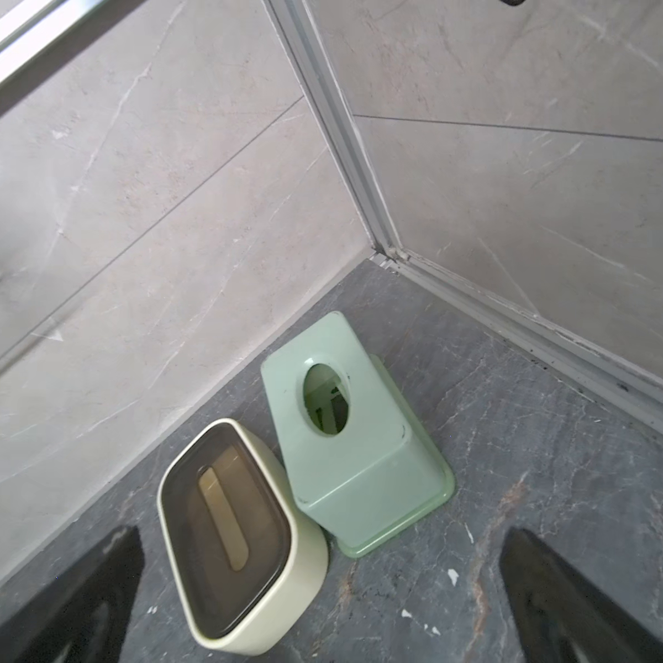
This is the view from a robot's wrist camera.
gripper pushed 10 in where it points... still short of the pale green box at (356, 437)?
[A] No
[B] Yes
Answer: [A] No
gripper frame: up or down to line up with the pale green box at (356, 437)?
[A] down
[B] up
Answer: [A] down
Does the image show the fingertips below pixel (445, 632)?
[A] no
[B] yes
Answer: [A] no
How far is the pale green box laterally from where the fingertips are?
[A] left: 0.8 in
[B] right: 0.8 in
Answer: [B] right: 0.8 in
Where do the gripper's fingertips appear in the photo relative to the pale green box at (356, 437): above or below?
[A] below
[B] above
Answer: [A] below
